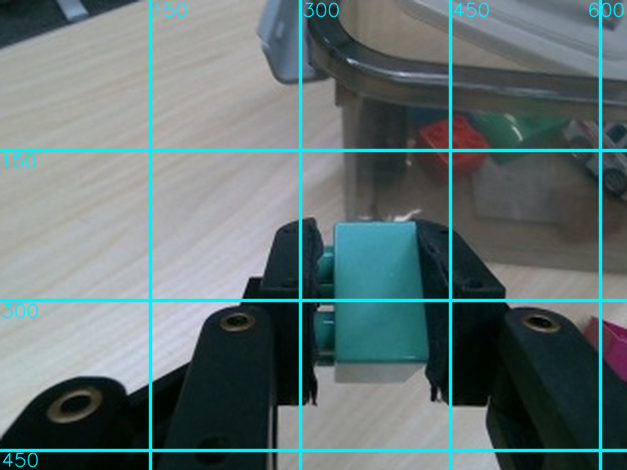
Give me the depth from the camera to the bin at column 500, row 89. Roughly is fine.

120 mm, roughly.

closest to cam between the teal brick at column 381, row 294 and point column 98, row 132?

That's the teal brick at column 381, row 294.

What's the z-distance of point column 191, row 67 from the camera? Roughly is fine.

That's 332 mm.

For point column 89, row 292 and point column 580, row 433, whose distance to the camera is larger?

Probably point column 89, row 292.

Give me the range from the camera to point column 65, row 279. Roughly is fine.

Around 234 mm.

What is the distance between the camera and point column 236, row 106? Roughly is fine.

It's 307 mm away.

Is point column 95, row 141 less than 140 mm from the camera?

No.

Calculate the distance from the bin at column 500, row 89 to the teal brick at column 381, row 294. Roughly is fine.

The distance is about 72 mm.

